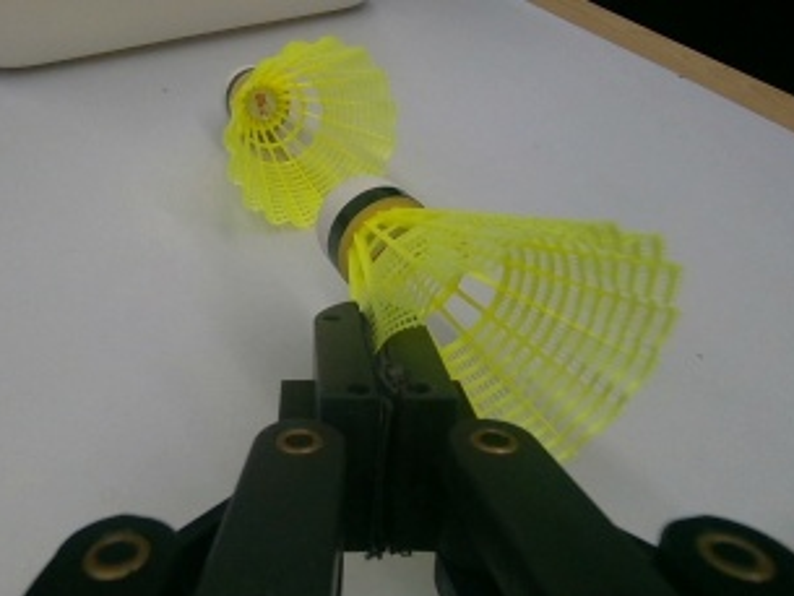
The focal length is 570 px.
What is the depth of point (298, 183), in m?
0.214
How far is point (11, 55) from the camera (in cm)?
25.7
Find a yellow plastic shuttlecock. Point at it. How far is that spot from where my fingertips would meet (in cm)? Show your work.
Where the fingertips would meet: pixel (361, 345), depth ≈ 11.2 cm
Yellow plastic shuttlecock: pixel (308, 136), depth ≈ 21.9 cm
Ahead = object depth − fingertip depth = 21.9 − 11.2 = 10.7 cm
Right of the fingertips ≈ -1.2 cm
Down from the fingertips ≈ -7.5 cm
Straight-line distance = √(ahead² + right² + down²) = √(10.7² + (-1.2)² + (-7.5)²) = 13.1 cm
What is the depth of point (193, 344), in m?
0.174
